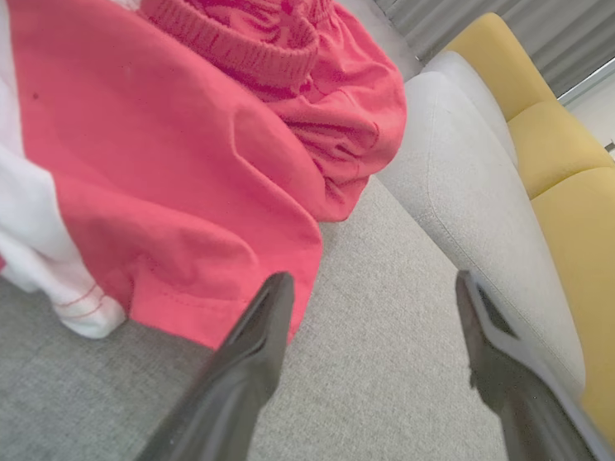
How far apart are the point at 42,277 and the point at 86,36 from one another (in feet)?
0.263

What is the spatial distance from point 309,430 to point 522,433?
0.129 m

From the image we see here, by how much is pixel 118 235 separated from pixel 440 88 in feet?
4.126

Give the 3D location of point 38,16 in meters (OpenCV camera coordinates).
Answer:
(-0.087, -0.069, 0.145)

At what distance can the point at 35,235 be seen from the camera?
0.123m

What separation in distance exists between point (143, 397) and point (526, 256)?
2.459 ft

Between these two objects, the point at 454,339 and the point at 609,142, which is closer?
the point at 454,339

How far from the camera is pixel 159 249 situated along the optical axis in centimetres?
13.8

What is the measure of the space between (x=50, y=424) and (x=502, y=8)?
12.469 ft

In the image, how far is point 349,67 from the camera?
0.209m

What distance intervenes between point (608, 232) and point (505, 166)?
0.377 metres

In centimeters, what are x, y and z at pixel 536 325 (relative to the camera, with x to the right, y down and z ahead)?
(39.9, 16.7, 64.8)

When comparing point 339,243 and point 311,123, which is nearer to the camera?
point 311,123

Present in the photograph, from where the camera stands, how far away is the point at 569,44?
2985 mm

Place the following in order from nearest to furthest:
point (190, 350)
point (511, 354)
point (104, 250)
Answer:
point (511, 354) → point (104, 250) → point (190, 350)

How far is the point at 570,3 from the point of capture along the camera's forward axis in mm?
2866

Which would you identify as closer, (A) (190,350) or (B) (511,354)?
(B) (511,354)

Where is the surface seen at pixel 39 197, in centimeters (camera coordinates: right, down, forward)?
(-7.3, -0.9, 12.3)

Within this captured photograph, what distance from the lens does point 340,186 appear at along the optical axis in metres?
0.222

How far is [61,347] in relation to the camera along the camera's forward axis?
0.451ft

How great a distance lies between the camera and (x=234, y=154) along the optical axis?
15.6 centimetres

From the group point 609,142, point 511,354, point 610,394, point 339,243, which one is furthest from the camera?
point 609,142

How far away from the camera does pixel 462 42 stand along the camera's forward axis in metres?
2.588
